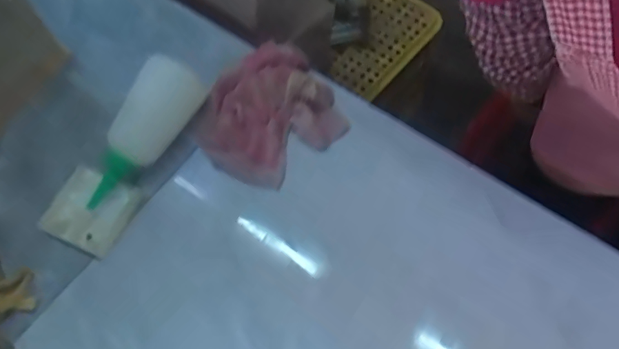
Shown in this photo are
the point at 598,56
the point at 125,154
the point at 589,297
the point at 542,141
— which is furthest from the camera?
the point at 542,141

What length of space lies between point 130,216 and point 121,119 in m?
0.091

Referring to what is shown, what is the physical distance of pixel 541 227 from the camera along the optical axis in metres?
0.447

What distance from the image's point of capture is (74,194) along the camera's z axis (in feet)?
1.554

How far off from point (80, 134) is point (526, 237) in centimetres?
43.7

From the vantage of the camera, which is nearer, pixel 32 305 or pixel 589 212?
pixel 32 305

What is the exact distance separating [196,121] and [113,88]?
15.2 cm

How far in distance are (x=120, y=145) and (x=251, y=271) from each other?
6.70 inches

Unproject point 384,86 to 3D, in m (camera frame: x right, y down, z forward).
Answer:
(0.151, -0.177, 1.006)

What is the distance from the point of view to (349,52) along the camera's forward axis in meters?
1.026

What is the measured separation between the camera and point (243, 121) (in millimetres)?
495

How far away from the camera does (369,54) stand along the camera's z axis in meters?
1.035

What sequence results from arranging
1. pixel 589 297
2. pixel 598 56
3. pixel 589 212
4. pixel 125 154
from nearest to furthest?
pixel 598 56 < pixel 589 297 < pixel 125 154 < pixel 589 212

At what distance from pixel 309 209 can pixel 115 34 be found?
0.367 metres

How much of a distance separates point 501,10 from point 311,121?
0.194 meters

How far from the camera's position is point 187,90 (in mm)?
539

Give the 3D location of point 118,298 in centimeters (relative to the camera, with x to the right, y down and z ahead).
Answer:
(-17.2, 11.2, 45.0)

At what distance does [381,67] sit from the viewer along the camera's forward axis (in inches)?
40.02

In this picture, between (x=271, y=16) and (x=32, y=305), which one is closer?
(x=32, y=305)

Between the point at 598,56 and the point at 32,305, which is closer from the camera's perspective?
the point at 598,56

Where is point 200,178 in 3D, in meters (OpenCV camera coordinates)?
(-0.105, 0.004, 0.479)

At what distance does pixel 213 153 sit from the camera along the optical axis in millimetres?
486

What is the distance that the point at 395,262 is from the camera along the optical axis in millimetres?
445
